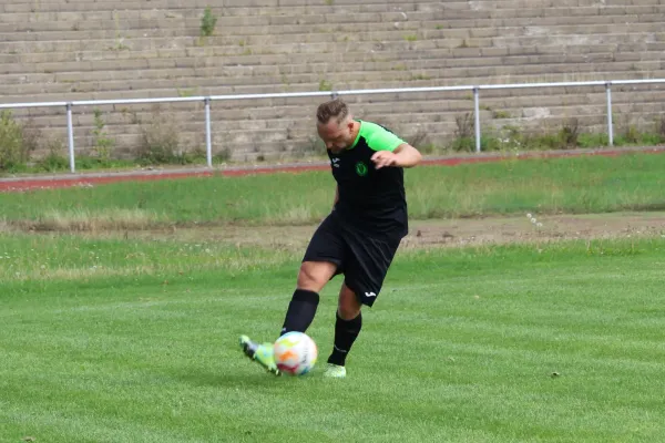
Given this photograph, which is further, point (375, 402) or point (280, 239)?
point (280, 239)

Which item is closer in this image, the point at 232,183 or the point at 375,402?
the point at 375,402

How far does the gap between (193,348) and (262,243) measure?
22.1m

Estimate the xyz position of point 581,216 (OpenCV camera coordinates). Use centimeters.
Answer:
(435, -9, 4916)

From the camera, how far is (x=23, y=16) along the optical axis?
7400cm

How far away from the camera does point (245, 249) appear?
40594 mm

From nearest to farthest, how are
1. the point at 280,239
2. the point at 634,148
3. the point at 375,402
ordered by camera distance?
the point at 375,402, the point at 280,239, the point at 634,148

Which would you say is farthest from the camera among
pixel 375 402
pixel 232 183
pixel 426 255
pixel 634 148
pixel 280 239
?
pixel 634 148

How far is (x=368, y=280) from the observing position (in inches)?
725

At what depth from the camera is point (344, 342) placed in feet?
61.3

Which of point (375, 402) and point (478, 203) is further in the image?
point (478, 203)

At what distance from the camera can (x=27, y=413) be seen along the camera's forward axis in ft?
53.6

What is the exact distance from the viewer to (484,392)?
1675cm

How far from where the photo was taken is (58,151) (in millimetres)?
62594

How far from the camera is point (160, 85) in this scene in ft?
231

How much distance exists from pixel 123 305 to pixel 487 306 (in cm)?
483

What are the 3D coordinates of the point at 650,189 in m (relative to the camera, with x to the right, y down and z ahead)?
(6.07, -0.60, 53.72)

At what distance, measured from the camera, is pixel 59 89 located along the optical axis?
2702 inches

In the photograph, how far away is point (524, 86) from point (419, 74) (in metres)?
7.17

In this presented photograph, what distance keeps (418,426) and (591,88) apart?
2370 inches

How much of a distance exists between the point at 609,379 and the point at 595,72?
6045cm

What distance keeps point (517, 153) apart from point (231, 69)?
456 inches

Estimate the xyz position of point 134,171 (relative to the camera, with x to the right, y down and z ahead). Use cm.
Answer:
(-427, -109, 6075)
